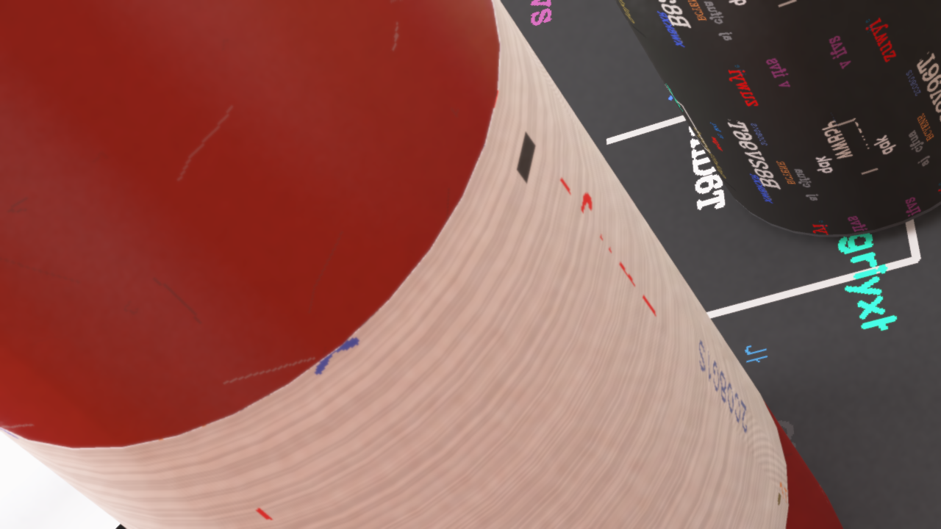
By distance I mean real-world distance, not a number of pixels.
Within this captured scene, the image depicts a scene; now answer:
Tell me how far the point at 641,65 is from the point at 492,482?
209mm

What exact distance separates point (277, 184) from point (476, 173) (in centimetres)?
3.2

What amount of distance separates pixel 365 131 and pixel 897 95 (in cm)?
17.1

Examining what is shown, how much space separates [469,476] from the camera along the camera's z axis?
9.75 inches

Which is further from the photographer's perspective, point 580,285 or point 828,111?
point 828,111

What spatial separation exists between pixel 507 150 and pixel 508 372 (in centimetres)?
2.9

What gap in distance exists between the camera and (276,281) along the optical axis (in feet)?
0.696

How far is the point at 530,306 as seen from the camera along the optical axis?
0.796 ft

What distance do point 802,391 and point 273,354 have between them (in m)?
0.181

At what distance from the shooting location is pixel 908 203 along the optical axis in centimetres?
37.8

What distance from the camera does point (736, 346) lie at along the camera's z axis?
38.9cm

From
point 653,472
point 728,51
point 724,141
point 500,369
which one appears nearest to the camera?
point 500,369

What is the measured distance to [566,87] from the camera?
45.0 centimetres

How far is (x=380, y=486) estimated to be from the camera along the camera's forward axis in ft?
0.793

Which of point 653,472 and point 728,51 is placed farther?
point 728,51

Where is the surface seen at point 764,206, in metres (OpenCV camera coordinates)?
(0.060, -0.012, 0.390)

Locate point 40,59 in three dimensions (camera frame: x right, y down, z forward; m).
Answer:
(-0.041, -0.019, 0.182)

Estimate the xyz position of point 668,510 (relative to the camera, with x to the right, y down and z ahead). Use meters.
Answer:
(0.029, 0.036, 0.281)

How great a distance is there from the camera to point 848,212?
380 mm

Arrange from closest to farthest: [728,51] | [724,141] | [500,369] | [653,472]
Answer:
1. [500,369]
2. [653,472]
3. [728,51]
4. [724,141]

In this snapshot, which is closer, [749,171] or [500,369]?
[500,369]

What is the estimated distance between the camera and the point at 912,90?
356mm

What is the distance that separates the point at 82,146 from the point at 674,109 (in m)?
0.257
